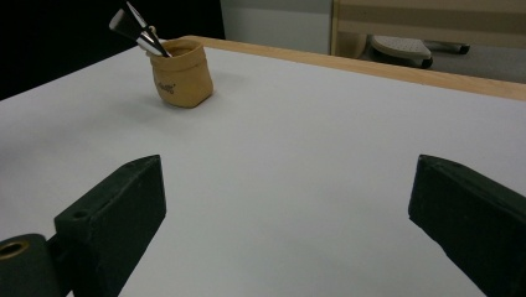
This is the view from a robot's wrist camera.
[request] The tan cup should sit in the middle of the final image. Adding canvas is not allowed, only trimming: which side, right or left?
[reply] Right
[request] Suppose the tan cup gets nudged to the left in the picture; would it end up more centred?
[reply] No
